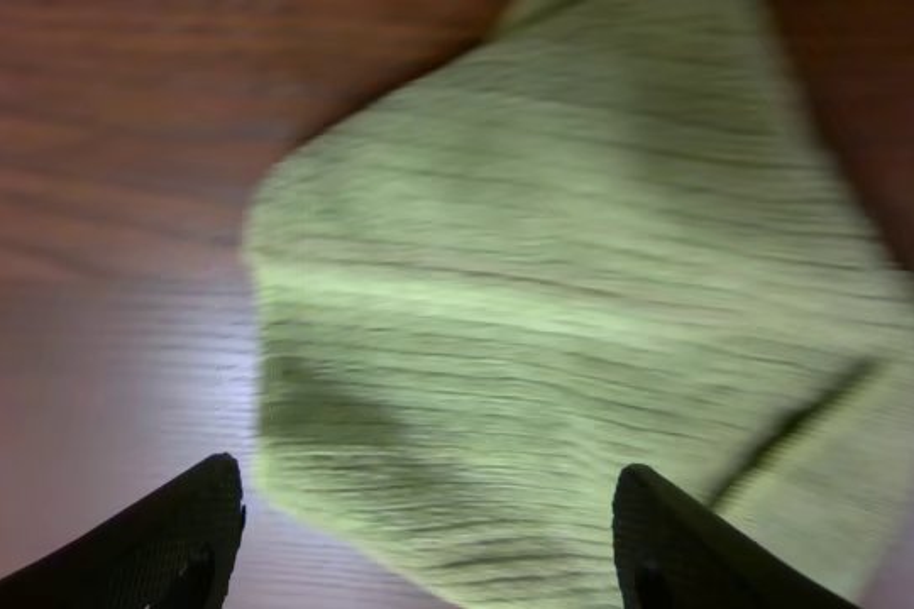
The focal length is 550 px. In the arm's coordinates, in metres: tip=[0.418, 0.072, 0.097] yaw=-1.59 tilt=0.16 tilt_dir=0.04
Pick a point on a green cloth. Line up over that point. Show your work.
Green cloth: pixel (576, 281)
Where the gripper would land: (430, 318)
Gap right in the image ≈ 0.051 m
Gap up in the image ≈ 0.014 m
Image right, in the arm's axes = (cos(yaw), sin(yaw)) = (cos(-1.59), sin(-1.59)) = (-0.019, -1.000)
Image up, in the arm's axes = (-sin(yaw), cos(yaw)) = (1.000, -0.019)
Move = gap right × image right + gap up × image up = 0.051 × (-0.019, -1.000) + 0.014 × (1.000, -0.019) = (0.013, -0.051) m
Target = tip + move = (0.418, 0.072) + (0.013, -0.051) = (0.431, 0.021) m
Length of the move = √(0.013² + (-0.051)²) = 0.053 m
Lined up already (within 0.02 m)? 0.053 ≥ 0.02, so no
